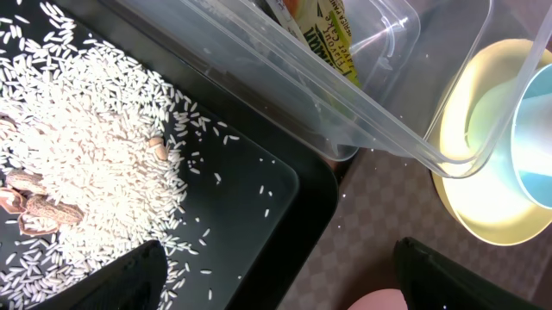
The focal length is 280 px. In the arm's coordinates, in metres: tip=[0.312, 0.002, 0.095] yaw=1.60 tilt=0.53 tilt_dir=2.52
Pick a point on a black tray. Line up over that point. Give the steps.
Black tray: at (259, 185)
Where the gripper would land: (226, 197)
Offset right in the picture ≈ 0.023 m
Offset up in the picture ≈ 0.007 m
Picture right, in the arm's axes = (cos(yaw), sin(yaw)) = (cos(1.60), sin(1.60)) = (-0.029, 1.000)
Picture up, in the arm's axes = (-sin(yaw), cos(yaw)) = (-1.000, -0.029)
Move = offset right × picture right + offset up × picture up = 0.023 × (-0.029, 1.000) + 0.007 × (-1.000, -0.029) = (-0.008, 0.023) m
Goal = tip + move = (0.312, 0.002) + (-0.008, 0.023) = (0.304, 0.025) m
Length of the move = √((-0.008)² + 0.023²) = 0.024 m
Lined up before the move (within 0.02 m)? 0.024 ≥ 0.02, so no
